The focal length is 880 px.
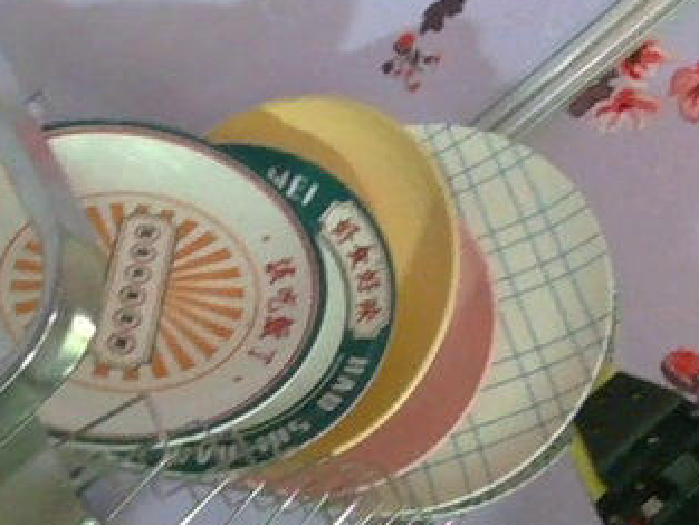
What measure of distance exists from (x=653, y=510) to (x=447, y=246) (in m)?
0.18

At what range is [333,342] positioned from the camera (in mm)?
420

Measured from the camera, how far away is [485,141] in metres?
0.57

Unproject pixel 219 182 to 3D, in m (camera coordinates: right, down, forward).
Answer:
(-0.062, -0.038, 0.419)

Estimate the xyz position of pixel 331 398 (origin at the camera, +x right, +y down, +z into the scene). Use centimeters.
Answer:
(-0.9, 6.3, 40.0)

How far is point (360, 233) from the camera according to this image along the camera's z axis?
443mm

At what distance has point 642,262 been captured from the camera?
31.09 inches

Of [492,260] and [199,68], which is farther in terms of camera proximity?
[199,68]

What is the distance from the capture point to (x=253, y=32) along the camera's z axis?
0.63 metres

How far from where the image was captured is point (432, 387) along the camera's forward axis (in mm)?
470

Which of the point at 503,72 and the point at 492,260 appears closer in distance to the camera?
the point at 492,260

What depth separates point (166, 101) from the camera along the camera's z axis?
629 mm

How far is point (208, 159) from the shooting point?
0.42 m

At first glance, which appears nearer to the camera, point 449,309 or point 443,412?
point 449,309

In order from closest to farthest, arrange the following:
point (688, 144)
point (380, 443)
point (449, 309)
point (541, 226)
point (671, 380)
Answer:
point (449, 309)
point (380, 443)
point (541, 226)
point (671, 380)
point (688, 144)

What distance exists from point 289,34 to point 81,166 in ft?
0.92

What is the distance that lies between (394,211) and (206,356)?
0.13 metres

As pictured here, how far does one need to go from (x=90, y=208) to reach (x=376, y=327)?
144mm

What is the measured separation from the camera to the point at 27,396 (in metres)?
0.26

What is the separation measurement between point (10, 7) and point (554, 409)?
1.262ft

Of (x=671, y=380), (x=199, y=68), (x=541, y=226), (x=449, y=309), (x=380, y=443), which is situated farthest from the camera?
(x=671, y=380)

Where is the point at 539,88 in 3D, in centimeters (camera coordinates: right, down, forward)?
(17.2, -15.8, 84.5)

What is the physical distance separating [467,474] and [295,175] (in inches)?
7.28
